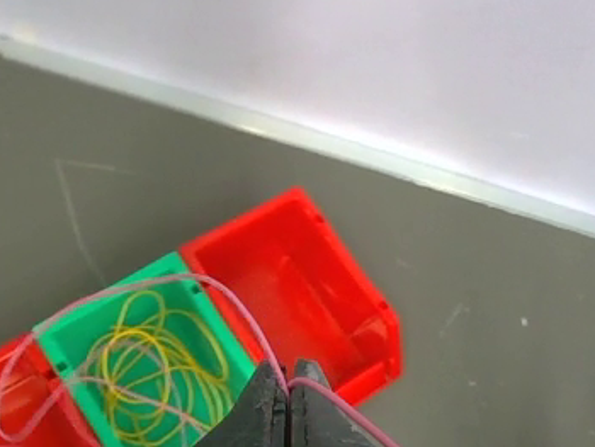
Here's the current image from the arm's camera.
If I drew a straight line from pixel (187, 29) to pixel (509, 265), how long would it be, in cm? About 38.6 cm
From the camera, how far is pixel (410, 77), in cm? About 61.1 cm
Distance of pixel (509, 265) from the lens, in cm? About 67.7 cm
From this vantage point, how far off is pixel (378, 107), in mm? About 652 mm
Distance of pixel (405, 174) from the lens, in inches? About 27.3 in
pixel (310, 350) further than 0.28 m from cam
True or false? True
